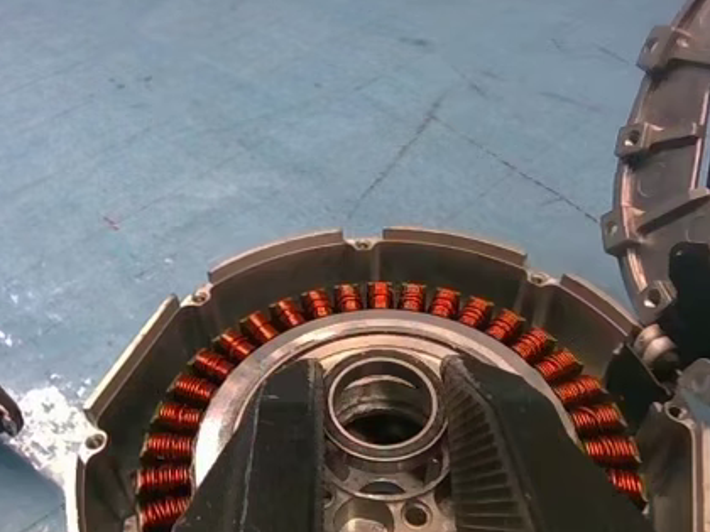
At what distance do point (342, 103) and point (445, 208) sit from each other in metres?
0.068

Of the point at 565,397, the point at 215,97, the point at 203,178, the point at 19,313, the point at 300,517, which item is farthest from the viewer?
the point at 215,97

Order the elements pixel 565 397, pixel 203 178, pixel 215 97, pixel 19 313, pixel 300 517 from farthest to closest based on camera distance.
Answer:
pixel 215 97 > pixel 203 178 > pixel 19 313 > pixel 565 397 > pixel 300 517

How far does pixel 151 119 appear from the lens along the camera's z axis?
236mm

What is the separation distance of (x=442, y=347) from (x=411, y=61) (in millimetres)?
167

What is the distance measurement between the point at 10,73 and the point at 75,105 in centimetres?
4.5

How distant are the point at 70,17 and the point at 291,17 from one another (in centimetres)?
10.5

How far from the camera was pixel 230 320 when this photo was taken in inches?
5.05

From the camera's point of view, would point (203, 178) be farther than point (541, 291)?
Yes

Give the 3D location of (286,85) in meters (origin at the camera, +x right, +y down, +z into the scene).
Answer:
(-0.026, -0.067, 0.251)

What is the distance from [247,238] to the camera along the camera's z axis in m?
0.187

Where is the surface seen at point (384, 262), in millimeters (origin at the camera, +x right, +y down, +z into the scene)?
(6, -1, 138)

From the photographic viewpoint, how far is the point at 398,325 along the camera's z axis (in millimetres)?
125

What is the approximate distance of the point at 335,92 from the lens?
245 millimetres

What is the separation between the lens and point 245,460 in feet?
0.236

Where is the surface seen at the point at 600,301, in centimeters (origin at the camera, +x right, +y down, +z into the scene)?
(4.3, 0.6, 12.1)

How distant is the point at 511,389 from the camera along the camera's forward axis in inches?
3.44

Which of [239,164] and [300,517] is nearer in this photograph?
[300,517]

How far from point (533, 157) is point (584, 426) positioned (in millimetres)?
118

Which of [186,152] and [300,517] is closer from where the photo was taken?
[300,517]

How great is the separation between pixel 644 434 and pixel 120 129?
0.634ft

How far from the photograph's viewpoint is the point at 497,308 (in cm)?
13.5

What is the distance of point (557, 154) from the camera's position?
212 mm
